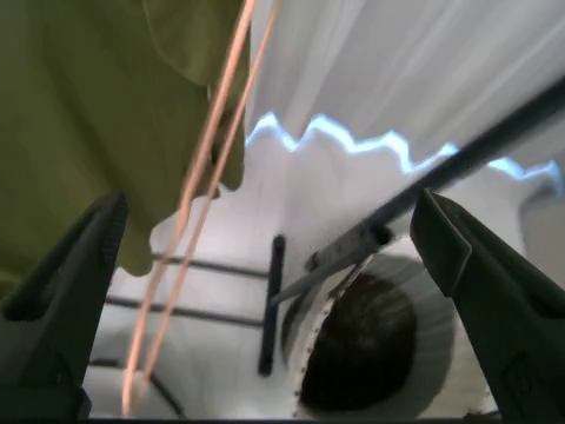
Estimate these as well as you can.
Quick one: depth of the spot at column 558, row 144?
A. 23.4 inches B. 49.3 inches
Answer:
B. 49.3 inches
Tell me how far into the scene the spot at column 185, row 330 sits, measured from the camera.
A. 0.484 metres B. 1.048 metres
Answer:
B. 1.048 metres
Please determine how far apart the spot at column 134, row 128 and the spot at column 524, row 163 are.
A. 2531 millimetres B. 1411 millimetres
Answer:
B. 1411 millimetres
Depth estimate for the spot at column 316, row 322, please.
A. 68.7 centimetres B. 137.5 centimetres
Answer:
A. 68.7 centimetres
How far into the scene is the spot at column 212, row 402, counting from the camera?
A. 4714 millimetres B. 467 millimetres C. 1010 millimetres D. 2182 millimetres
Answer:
C. 1010 millimetres
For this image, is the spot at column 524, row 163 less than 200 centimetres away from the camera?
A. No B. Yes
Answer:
B. Yes
